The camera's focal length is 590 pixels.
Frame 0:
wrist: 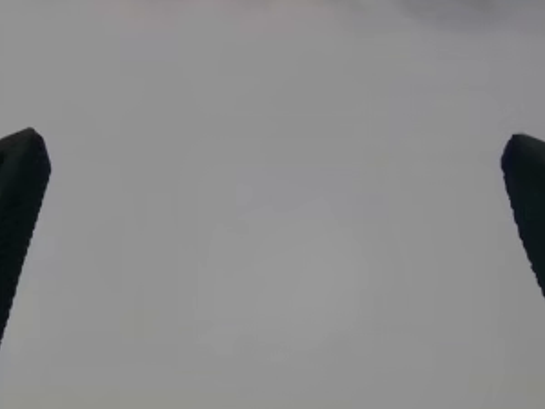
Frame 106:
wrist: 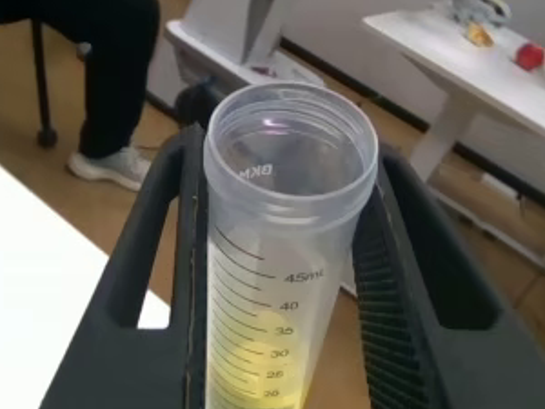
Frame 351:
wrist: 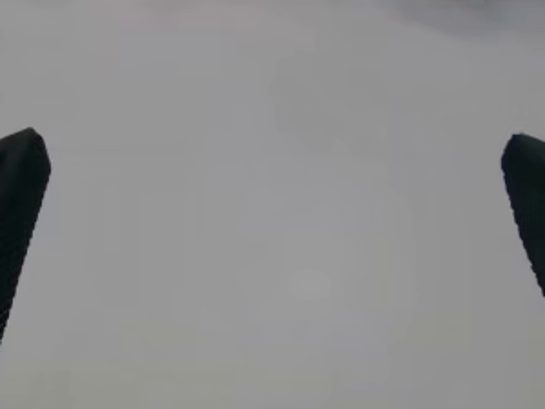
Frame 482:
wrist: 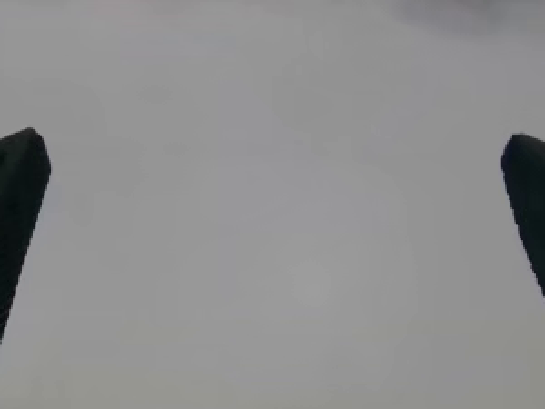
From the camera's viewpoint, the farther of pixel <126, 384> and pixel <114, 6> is pixel <114, 6>.
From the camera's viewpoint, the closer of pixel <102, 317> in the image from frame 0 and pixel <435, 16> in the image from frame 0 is pixel <102, 317> in the image from frame 0.
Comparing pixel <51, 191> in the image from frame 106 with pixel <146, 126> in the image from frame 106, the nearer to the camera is pixel <51, 191> in the image from frame 106.
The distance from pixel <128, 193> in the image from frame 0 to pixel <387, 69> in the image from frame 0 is 20.2 cm.
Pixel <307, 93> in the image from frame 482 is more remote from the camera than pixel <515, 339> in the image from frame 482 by 11.0 cm.
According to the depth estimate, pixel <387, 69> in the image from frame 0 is 40.5 cm from the camera.
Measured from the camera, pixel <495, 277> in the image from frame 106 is 222.7 cm away.
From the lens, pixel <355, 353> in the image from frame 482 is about 25.6 cm away.
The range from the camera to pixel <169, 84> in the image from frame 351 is 37.2 cm.
